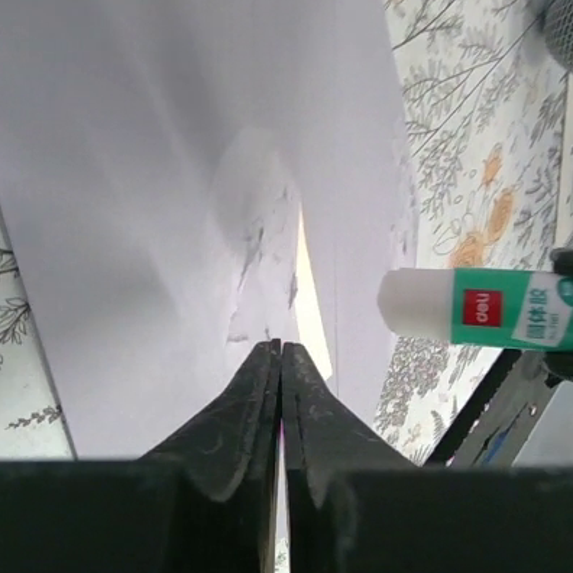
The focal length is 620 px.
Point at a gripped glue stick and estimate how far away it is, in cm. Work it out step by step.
Pixel: (531, 310)
Opposite edges: (555, 348), (561, 276)
Apparent size = √((561 − 555)² + (348 − 276)²) = 72 px
Physical size ≈ 1.7 cm
Depth = focal length × physical size / apparent size = 620 × 1.7 / 72 = 14.6 cm
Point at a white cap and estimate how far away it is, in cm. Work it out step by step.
Pixel: (416, 288)
Opposite edges: (378, 302), (451, 305)
Apparent size = √((451 − 378)² + (305 − 302)²) = 73 px
Physical size ≈ 1.8 cm
Depth = focal length × physical size / apparent size = 620 × 1.8 / 73 = 15.3 cm
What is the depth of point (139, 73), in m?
0.142
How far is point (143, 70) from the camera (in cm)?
14.3
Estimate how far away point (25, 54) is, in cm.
12.2
